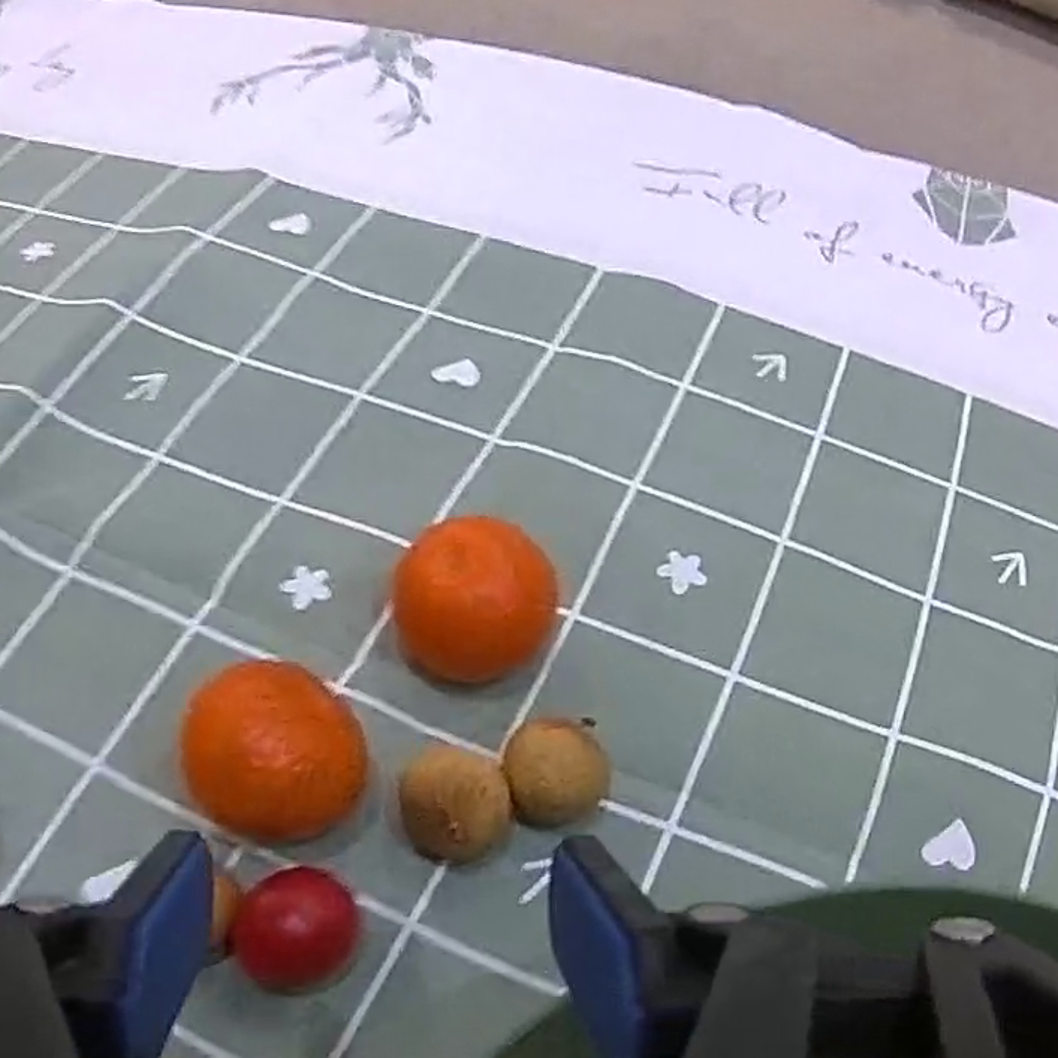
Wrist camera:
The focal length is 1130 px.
Q1. Planning a pinch grasp on the small red fruit at (297,925): how wide is it?
A1. Best guess: 1.1 in.

Q2. How broad is the smaller tangerine at (472,587)?
A2. I'd estimate 1.6 in.

Q3. Could you check which is nearer to the camera, the smaller tangerine at (472,587) or the small red fruit at (297,925)?
A3. The small red fruit is nearer.

